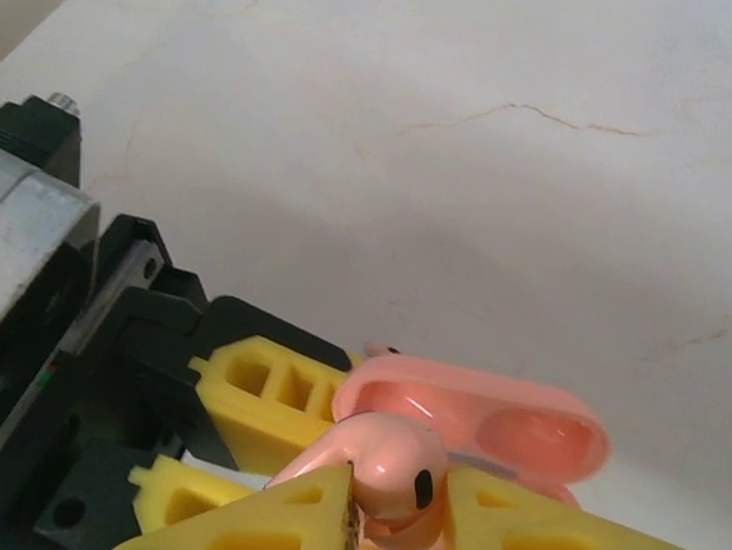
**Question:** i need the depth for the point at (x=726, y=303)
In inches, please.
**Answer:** about 9.4 in

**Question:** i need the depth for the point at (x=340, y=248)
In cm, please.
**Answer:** about 31.2 cm

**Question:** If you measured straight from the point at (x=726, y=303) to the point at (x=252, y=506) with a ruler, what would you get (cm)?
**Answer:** about 23.5 cm

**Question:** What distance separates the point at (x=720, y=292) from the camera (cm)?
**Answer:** about 24.2 cm

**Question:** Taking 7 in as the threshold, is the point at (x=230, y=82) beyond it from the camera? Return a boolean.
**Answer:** true

